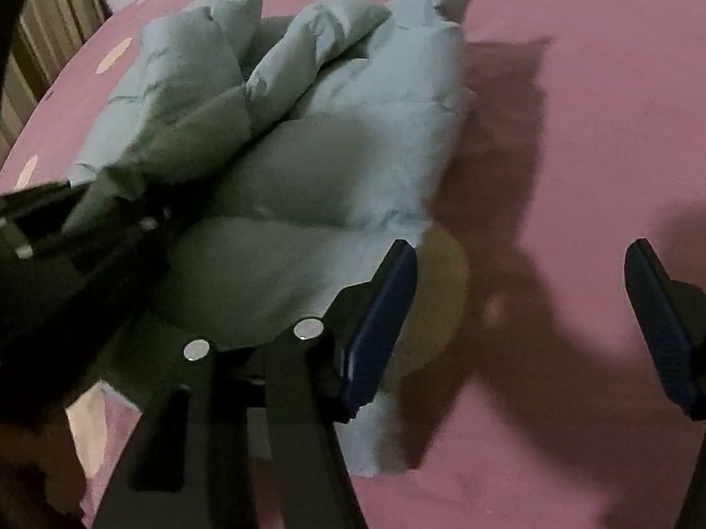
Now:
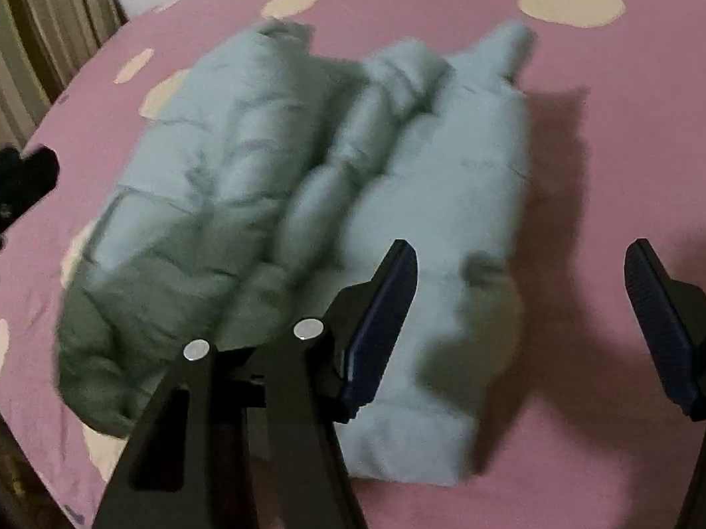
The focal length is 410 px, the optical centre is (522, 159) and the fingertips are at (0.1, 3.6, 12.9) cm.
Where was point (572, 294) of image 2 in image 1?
[525, 259]
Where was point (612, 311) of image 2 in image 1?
[577, 283]
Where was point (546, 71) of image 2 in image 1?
[511, 24]
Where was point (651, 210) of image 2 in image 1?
[623, 167]
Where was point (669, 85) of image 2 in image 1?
[645, 35]
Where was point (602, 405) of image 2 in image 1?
[562, 391]
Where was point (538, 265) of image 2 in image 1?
[487, 227]
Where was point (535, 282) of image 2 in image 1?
[482, 245]
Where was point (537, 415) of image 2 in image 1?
[482, 397]
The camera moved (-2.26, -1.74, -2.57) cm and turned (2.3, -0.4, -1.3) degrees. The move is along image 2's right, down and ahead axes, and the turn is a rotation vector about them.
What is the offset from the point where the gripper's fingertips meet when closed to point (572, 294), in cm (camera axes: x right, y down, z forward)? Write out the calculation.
Match in image 1: (525, 259)
Lens distortion: small
With the camera's turn undone = (525, 259) rotated by (-2.3, 0.4, 1.3) degrees = (525, 277)
Disparity in x = 525 − 572 = -47 px
Pixels from centre = 525 − 522 = 3 px
Depth = (focal length × move right − pixels from centre × move ahead) ÷ disparity = (410 × (-2.26) − 3 × (-2.57)) ÷ (-47) = (-926.6 − (-7.71)) ÷ (-47) = -918.89 ÷ (-47) = 19.6 cm
Right of the camera ≈ 2.5 cm
Down from the camera ≈ 6.8 cm
From the fingertips = (right, down, depth) − fingertips = (2.5, 6.8, 19.6) − (0.1, 3.6, 12.9) = (2.4, 3.2, 6.7) cm
If I closed now, would that point be between the fingertips? no
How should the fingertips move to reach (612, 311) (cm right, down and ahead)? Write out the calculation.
Match in image 1: (577, 283)
Lens distortion: too large to triangulate
Estimated depth ≈ 18.8 cm
Right of the camera ≈ 4.4 cm
Down from the camera ≈ 7.5 cm
From the fingertips = (right, down, depth) − fingertips = (4.4, 7.5, 18.8) − (0.1, 3.6, 12.9) = (4.3, 3.9, 5.9) cm
If I closed now, would that point be between the fingertips? no
